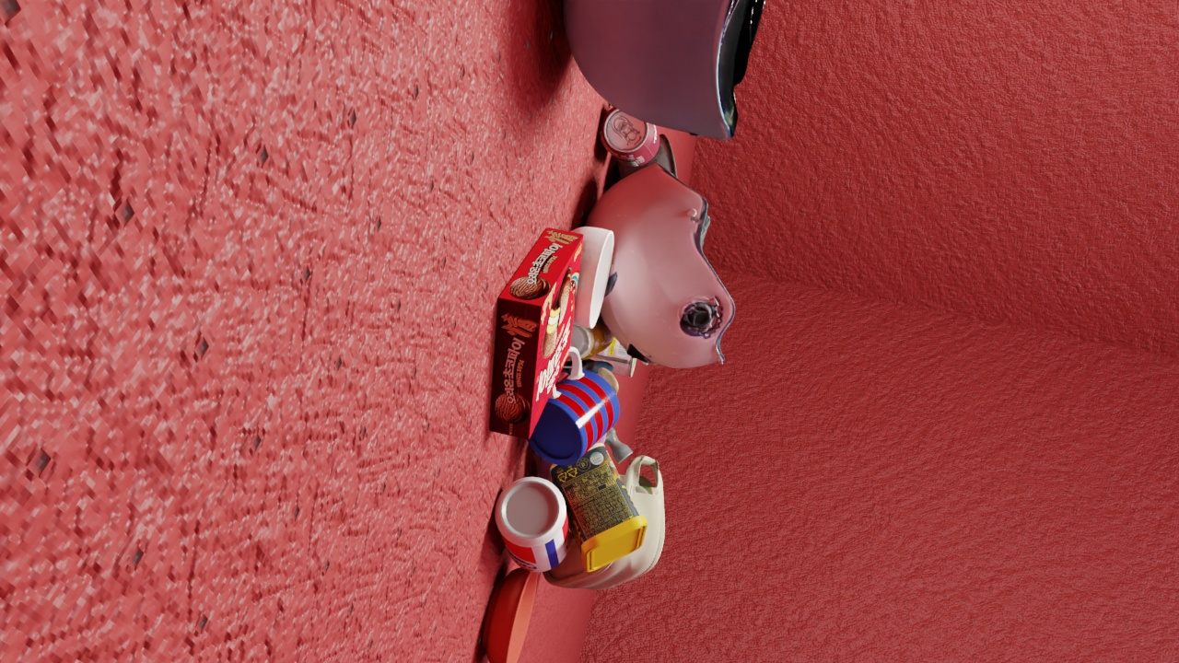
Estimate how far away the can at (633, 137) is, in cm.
102.0
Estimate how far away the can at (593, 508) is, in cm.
93.4
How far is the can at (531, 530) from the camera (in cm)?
88.0
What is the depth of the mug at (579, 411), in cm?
88.3
